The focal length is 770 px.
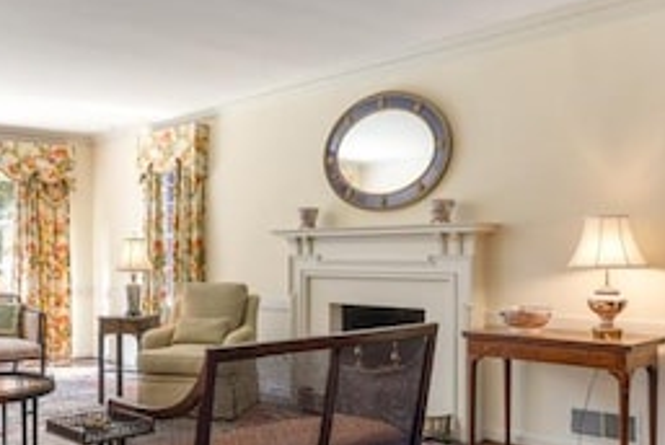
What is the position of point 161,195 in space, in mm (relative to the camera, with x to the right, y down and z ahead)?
(-1602, -244, 7029)

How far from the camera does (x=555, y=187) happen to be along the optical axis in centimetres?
455

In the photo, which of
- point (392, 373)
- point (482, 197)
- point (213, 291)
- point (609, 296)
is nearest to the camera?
point (392, 373)

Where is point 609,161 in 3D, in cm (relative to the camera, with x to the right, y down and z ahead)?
(144, -31, 436)

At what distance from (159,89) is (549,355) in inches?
139

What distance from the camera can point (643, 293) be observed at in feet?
13.9

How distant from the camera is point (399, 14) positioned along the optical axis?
4.34 m

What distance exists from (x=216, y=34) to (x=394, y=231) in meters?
1.65

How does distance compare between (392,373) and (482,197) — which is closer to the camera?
(392,373)

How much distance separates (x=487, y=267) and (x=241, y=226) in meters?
2.30

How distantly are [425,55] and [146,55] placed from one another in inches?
70.9

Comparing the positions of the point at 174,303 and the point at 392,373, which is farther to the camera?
the point at 174,303

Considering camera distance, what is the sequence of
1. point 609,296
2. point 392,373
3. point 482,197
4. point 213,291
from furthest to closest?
point 213,291, point 482,197, point 609,296, point 392,373

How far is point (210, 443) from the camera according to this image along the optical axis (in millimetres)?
2452

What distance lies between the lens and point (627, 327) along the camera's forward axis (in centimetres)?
429

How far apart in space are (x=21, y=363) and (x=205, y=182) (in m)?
2.32

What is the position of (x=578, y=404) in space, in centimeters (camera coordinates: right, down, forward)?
(132, 101, 443)

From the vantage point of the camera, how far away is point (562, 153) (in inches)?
178

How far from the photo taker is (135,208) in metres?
7.52

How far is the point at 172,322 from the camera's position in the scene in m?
6.43

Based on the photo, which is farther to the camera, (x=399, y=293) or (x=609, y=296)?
(x=399, y=293)

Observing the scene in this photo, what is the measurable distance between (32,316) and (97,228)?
1.85m

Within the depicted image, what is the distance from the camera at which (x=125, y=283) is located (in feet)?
25.4
